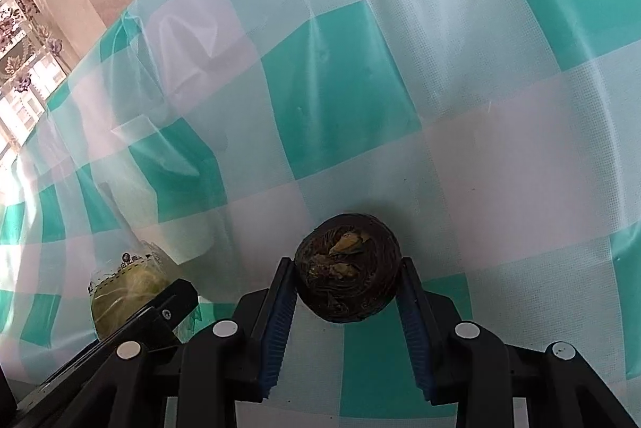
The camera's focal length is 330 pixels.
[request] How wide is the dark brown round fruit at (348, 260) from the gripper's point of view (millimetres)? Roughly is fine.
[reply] 35
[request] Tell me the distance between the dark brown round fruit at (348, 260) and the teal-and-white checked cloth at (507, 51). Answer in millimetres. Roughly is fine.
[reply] 88
